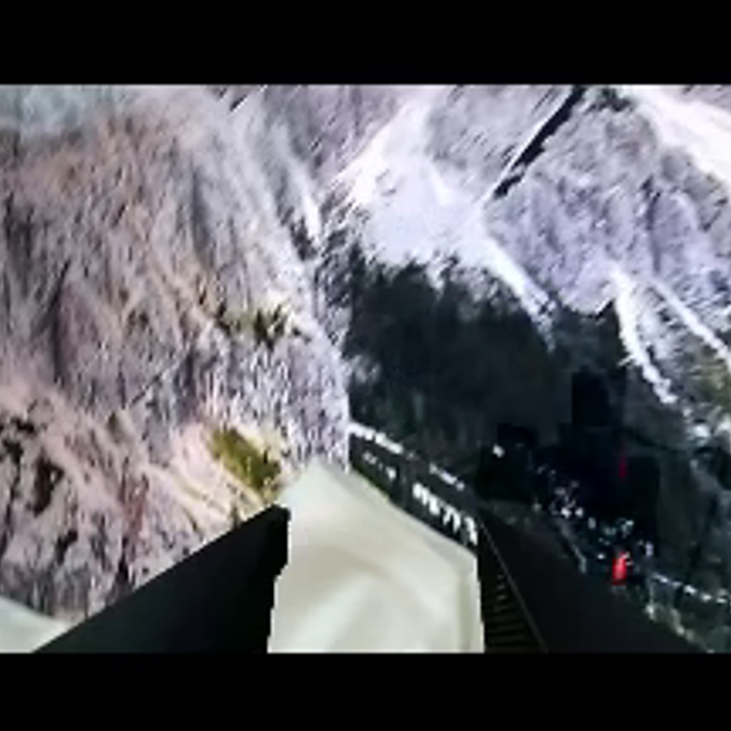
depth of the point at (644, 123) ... 341 mm
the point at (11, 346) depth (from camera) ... 408 mm
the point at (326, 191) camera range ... 371 mm
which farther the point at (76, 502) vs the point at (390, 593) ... The point at (76, 502)
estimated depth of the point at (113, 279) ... 395 mm
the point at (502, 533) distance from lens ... 150 mm
